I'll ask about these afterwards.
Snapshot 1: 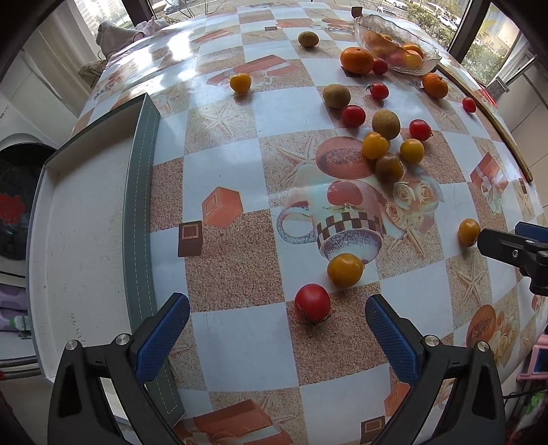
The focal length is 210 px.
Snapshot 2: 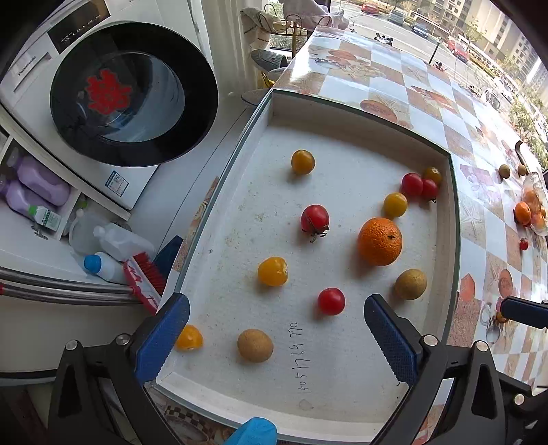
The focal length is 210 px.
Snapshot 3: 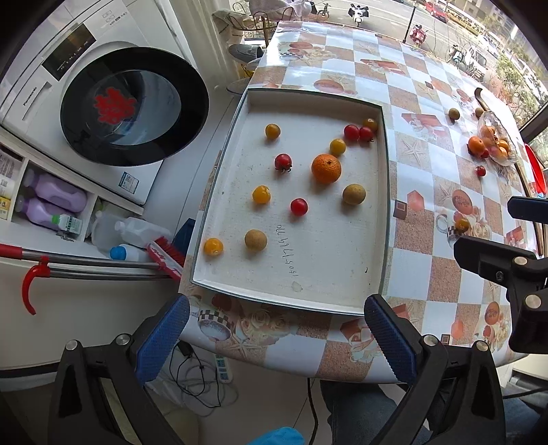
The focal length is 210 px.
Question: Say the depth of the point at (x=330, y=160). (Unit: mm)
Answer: approximately 233 millimetres

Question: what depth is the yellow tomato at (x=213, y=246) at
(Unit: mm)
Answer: approximately 240 millimetres

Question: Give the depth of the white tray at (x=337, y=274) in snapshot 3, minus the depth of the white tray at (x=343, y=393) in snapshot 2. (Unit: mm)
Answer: 107 millimetres

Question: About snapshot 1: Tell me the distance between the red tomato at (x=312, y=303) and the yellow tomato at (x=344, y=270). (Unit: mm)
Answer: approximately 26 millimetres

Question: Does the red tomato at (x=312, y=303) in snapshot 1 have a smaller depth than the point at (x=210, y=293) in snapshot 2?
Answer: yes

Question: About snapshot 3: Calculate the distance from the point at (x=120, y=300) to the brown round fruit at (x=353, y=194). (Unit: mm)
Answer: approximately 622 millimetres

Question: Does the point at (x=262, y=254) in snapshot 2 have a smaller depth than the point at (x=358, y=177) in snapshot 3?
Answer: yes

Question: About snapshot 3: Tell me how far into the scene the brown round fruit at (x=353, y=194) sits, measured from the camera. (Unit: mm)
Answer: approximately 234 millimetres

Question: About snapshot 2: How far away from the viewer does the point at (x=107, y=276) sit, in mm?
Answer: approximately 518 millimetres

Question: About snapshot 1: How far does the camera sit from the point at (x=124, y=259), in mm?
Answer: approximately 105 millimetres

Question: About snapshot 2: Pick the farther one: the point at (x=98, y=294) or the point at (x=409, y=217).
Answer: the point at (x=98, y=294)

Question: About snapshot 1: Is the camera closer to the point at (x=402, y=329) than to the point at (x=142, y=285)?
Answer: yes

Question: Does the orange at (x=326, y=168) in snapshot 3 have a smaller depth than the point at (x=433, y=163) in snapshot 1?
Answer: no

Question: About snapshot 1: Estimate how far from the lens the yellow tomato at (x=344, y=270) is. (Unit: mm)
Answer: approximately 117 millimetres

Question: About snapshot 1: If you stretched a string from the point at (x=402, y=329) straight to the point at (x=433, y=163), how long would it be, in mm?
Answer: approximately 161 millimetres

